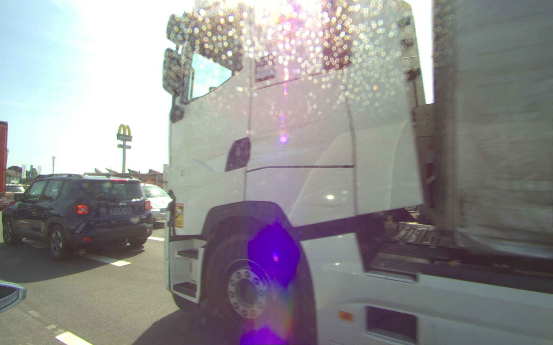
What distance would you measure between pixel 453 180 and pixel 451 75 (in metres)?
0.61

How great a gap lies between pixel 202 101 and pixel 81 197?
13.5 feet

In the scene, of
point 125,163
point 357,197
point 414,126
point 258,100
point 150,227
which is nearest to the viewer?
point 414,126

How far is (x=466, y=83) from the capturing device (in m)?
1.64

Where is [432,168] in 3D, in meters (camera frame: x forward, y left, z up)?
(1.92, -1.06, 0.06)

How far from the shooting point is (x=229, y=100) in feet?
8.60

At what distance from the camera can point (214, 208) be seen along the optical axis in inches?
107

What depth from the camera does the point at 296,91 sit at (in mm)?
2248

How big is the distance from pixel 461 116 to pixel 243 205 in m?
1.70

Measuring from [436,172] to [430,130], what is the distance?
0.56 metres

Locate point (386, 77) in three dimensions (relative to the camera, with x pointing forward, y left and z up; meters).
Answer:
(1.87, -0.72, 0.64)

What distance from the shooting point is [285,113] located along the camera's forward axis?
232 centimetres

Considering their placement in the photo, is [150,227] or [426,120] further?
[150,227]

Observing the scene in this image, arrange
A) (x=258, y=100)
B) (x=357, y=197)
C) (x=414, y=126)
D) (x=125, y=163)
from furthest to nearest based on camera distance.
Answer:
1. (x=125, y=163)
2. (x=258, y=100)
3. (x=357, y=197)
4. (x=414, y=126)

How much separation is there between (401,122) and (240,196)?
1.42 meters

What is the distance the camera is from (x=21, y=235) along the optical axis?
255 inches

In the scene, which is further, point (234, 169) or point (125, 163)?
point (125, 163)

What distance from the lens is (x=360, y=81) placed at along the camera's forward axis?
6.51 feet

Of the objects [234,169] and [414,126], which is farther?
[234,169]

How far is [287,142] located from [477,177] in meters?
1.31

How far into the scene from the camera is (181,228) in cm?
926

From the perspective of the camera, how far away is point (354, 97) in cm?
202

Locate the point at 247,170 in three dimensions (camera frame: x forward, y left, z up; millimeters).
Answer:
(2489, 261, 61)
